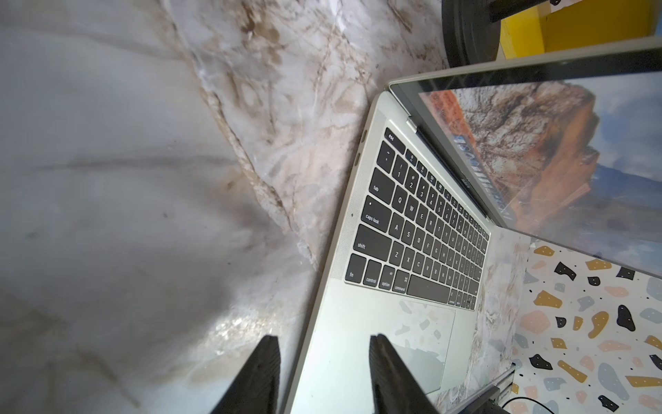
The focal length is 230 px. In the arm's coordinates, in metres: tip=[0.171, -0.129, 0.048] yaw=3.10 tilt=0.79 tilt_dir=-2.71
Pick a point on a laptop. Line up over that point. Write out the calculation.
Laptop: pixel (357, 323)
Where the gripper would land: (277, 307)
Gap right in the image ≈ 0.056 m
Gap up in the image ≈ -0.029 m
Image right, in the arm's axes = (cos(yaw), sin(yaw)) = (cos(3.10), sin(3.10)) = (-0.999, 0.042)
Image up, in the arm's axes = (-sin(yaw), cos(yaw)) = (-0.042, -0.999)
Move = gap right × image right + gap up × image up = 0.056 × (-0.999, 0.042) + (-0.029) × (-0.042, -0.999) = (-0.055, 0.031) m
Goal = tip + move = (0.171, -0.129) + (-0.055, 0.031) = (0.116, -0.098) m
Distance to move = √((-0.055)² + 0.031²) = 0.063 m
Lined up before the move (within 0.02 m)? 0.063 ≥ 0.02, so no
